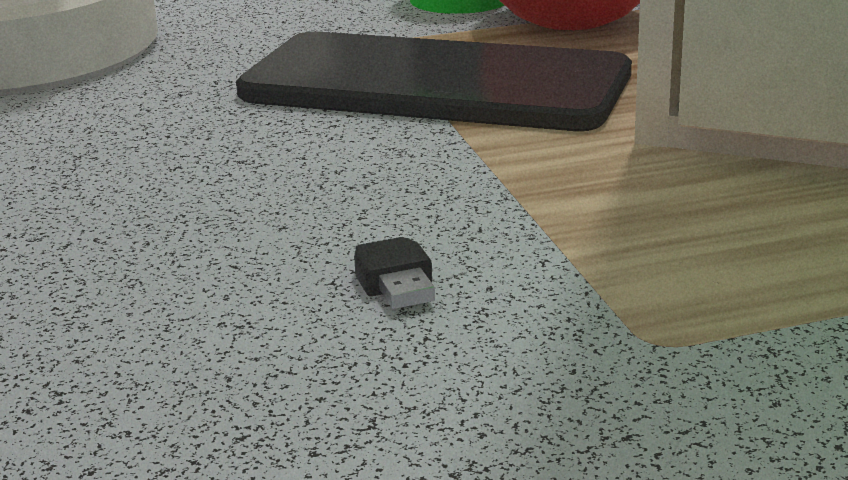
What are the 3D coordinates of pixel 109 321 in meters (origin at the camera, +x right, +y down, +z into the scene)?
(-0.084, 0.022, 0.342)

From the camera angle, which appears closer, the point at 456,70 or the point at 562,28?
the point at 456,70

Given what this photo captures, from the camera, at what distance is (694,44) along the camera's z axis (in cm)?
40.3

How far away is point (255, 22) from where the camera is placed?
1.911 feet

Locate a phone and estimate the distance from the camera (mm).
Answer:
[441,80], 478 mm

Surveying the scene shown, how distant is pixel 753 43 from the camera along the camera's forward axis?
39.6cm

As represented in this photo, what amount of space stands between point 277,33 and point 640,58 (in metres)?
0.199

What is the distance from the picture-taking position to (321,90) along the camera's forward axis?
0.474 metres

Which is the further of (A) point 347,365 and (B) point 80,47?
(B) point 80,47

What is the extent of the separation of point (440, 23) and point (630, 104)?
5.09 inches

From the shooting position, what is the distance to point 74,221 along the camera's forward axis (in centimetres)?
39.9

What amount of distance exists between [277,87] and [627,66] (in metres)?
0.133

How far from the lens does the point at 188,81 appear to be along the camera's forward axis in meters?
0.513

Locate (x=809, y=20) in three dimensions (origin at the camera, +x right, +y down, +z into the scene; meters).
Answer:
(0.116, -0.066, 0.386)

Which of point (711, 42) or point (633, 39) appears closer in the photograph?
point (711, 42)

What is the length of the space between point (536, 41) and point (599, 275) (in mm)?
210

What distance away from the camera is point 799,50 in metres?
0.391

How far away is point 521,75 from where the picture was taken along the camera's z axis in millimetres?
480
